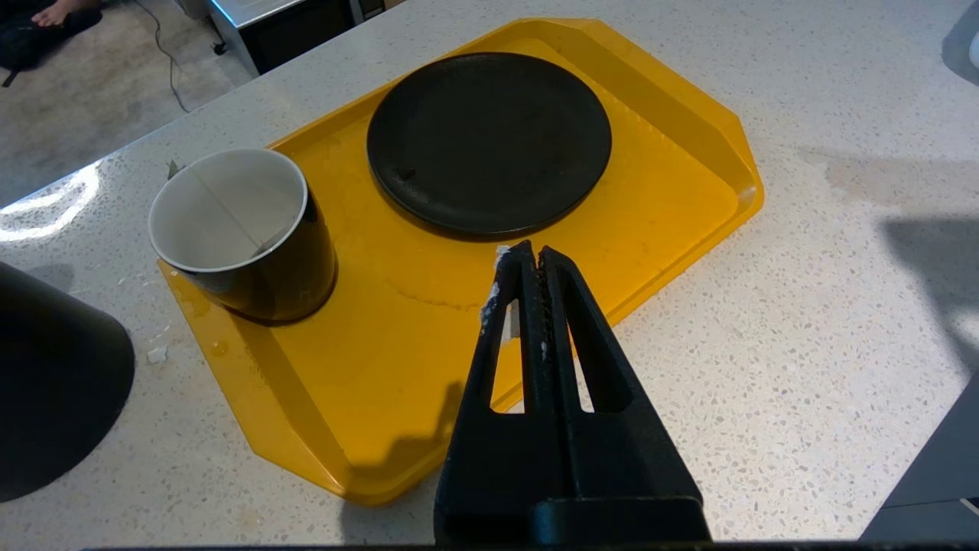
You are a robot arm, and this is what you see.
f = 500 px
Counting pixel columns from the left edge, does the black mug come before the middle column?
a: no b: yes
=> b
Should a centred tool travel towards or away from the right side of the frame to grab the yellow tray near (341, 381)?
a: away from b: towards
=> a
